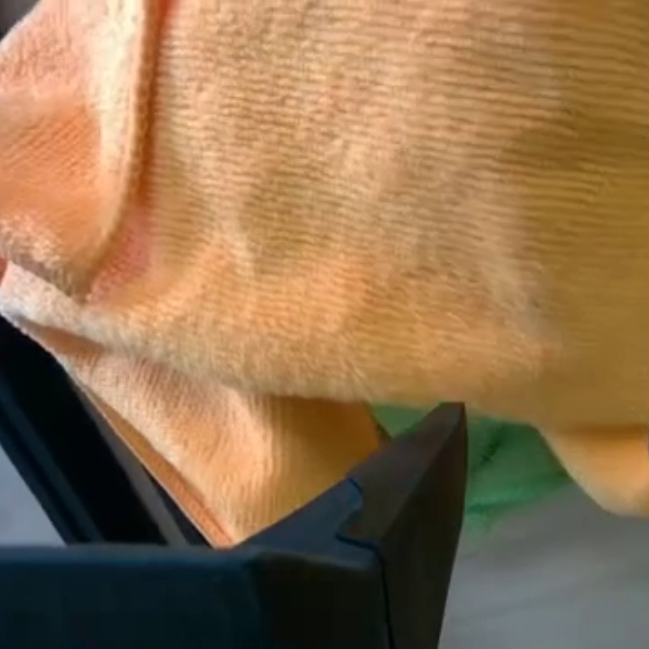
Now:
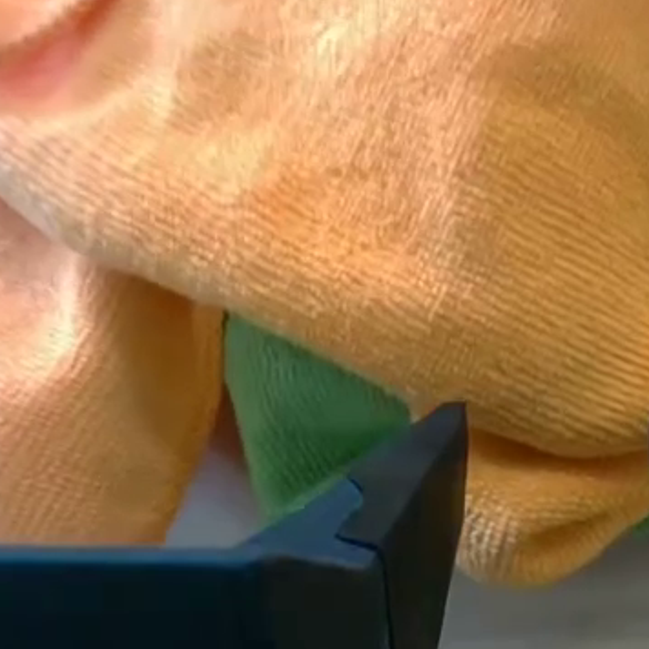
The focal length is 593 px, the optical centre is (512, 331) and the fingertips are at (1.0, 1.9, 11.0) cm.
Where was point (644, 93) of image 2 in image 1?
out of view
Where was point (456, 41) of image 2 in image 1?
[473, 142]
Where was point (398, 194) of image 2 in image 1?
[468, 280]
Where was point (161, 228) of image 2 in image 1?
[296, 365]
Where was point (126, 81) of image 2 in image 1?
[202, 239]
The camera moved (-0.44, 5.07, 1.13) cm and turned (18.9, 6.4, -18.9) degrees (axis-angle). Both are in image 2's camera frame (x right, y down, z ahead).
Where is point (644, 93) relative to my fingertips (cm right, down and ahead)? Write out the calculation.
Same point in image 1: out of view, so can't triangulate
Depth by eye ≈ 10.8 cm
Right of the camera = (x - centre x) * depth / focal length = (644 - 512) * 10.8 / 593 = 2.4 cm
Down from the camera = (y - centre y) * depth / focal length = (93 - 331) * 10.8 / 593 = -4.3 cm
From the fingertips = (right, down, depth) - fingertips = (2.4, -4.3, 10.8) - (1.0, 1.9, 11.0) = (1.4, -6.2, -0.2) cm
Would closing now pinch that exact spot? no
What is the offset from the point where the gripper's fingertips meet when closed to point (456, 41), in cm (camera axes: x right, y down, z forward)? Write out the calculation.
Same point in image 1: (473, 142)
Lens distortion: small
Corrected for the turn = (473, 142) rotated by (-18.9, -6.4, 18.9) degrees = (440, 327)
Shift in y = 327 - 41 = 286 px
Pixels from centre = 327 - 331 = -4 px
Depth = (focal length * move down - pixels from centre * move ahead) / shift = (593 * 5.07 - (-4) * 1.13) / 286 = (3006.51 - (-4.52)) / 286 = 3011.03 / 286 = 10.5 cm
Right of the camera = (x - centre x) * depth / focal length = (456 - 512) * 10.5 / 593 = -1.0 cm
Down from the camera = (y - centre y) * depth / focal length = (41 - 331) * 10.5 / 593 = -5.1 cm
From the fingertips = (right, down, depth) - fingertips = (-1.0, -5.1, 10.5) - (1.0, 1.9, 11.0) = (-2.0, -7.0, -0.5) cm
Would closing now pinch that exact spot? no
